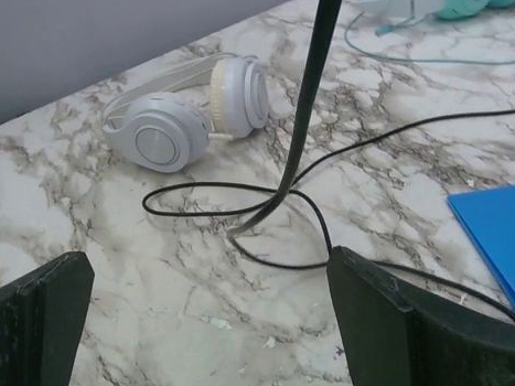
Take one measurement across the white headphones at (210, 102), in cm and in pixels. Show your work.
Actual span ≈ 17.4 cm
Endpoints: (113, 150), (264, 76)
Span in the image = √((264 − 113)² + (150 − 76)²) = 168 px
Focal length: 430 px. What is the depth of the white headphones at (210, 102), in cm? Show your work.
Depth = focal length × actual span / span in the image = 430 × 17.4 / 168 = 44.5 cm
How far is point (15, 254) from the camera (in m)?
0.411
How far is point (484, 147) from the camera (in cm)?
39.5
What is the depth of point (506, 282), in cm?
29.1
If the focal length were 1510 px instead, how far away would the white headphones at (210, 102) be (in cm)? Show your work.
Depth = focal length × actual span / span in the image = 1510 × 17.4 / 168 = 156.4 cm
